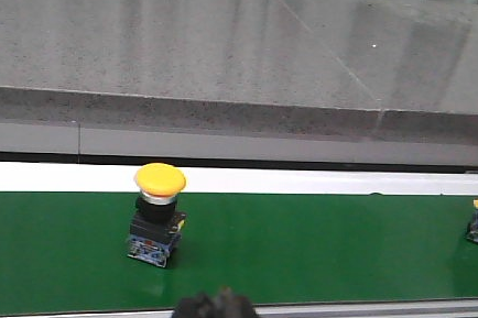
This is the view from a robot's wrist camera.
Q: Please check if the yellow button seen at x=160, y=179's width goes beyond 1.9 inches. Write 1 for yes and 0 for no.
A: 0
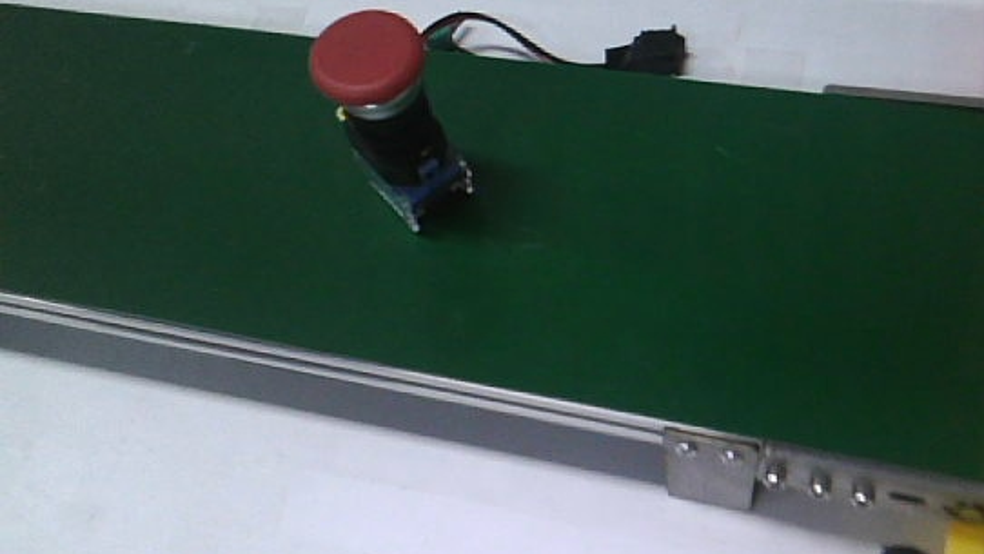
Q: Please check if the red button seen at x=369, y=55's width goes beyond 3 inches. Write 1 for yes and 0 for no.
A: 0
